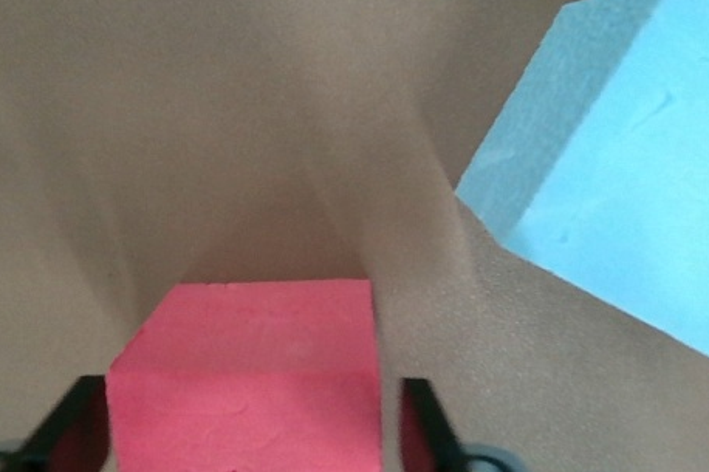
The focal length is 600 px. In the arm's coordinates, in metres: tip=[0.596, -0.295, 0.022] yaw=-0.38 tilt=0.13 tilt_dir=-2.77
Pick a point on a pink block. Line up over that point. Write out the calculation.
Pink block: at (243, 392)
Spot straight below the gripper: (253, 420)
Error right in the picture ≈ 0.003 m
Error up in the picture ≈ 0.025 m
Picture right, in the arm's axes = (cos(yaw), sin(yaw)) = (cos(-0.38), sin(-0.38)) = (0.929, -0.371)
Picture up, in the arm's axes = (-sin(yaw), cos(yaw)) = (0.371, 0.929)
Move = error right × picture right + error up × picture up = 0.003 × (0.929, -0.371) + 0.025 × (0.371, 0.929) = (0.012, 0.022) m
Goal = tip + move = (0.596, -0.295) + (0.012, 0.022) = (0.608, -0.273) m
Distance to move = √(0.012² + 0.022²) = 0.025 m
Already lined up (within 0.02 m)? 0.025 ≥ 0.02, so no
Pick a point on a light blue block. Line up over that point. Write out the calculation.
Light blue block: at (624, 171)
Spot straight below the gripper: (253, 420)
Error right in the picture ≈ 0.077 m
Error up in the picture ≈ 0.073 m
Picture right, in the arm's axes = (cos(yaw), sin(yaw)) = (cos(-0.38), sin(-0.38)) = (0.929, -0.371)
Picture up, in the arm's axes = (-sin(yaw), cos(yaw)) = (0.371, 0.929)
Move = error right × picture right + error up × picture up = 0.077 × (0.929, -0.371) + 0.073 × (0.371, 0.929) = (0.099, 0.039) m
Goal = tip + move = (0.596, -0.295) + (0.099, 0.039) = (0.695, -0.256) m
Distance to move = √(0.099² + 0.039²) = 0.106 m
Already lined up (within 0.02 m)? 0.106 ≥ 0.02, so no
